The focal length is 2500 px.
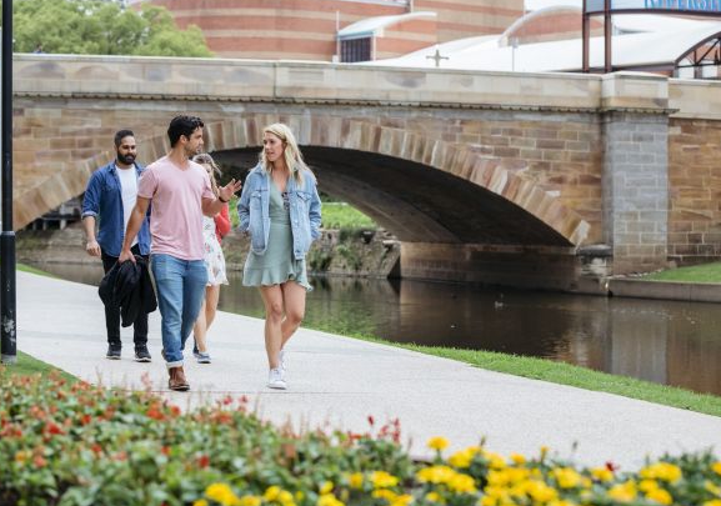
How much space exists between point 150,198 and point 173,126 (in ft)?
1.69

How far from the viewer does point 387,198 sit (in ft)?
211

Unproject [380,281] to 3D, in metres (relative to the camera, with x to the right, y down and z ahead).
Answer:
(0.55, 0.80, 69.36)

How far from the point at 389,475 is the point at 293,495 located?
52cm

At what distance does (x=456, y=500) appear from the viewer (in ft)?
28.9

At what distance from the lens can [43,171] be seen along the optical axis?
46.6m

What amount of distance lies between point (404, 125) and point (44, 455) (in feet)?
135

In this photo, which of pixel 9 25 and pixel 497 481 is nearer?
pixel 497 481

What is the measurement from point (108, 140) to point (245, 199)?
3147 centimetres

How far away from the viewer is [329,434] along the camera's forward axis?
12403 mm

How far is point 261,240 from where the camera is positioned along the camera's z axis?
15.9m

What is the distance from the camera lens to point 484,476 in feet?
31.6

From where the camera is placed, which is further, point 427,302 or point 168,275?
point 427,302

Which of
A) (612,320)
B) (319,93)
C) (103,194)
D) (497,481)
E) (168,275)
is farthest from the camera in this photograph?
(319,93)

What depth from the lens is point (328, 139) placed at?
163ft

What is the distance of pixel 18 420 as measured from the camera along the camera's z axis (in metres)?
10.9

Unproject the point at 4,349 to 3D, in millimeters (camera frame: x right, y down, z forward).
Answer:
(-2286, 618, 16061)

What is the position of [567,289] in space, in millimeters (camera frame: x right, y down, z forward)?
(4555, 796, 54962)

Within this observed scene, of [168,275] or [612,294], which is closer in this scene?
[168,275]

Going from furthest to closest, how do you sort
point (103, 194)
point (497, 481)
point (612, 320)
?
point (612, 320), point (103, 194), point (497, 481)

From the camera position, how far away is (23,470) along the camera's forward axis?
30.5 feet

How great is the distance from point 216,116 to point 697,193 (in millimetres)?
12538

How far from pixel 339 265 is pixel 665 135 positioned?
22.5 metres
